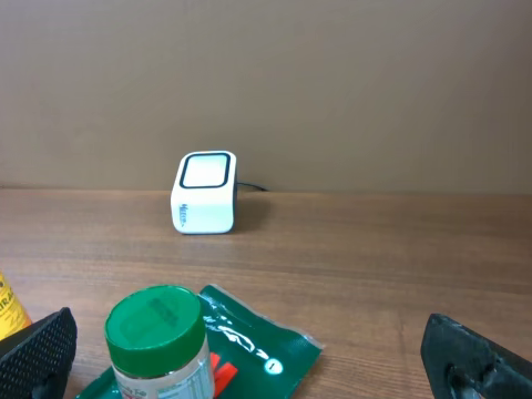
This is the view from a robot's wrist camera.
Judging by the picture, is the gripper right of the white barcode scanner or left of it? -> right
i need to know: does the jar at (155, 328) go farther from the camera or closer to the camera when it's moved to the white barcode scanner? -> farther
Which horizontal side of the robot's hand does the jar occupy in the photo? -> left
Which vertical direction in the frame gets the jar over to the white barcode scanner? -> up
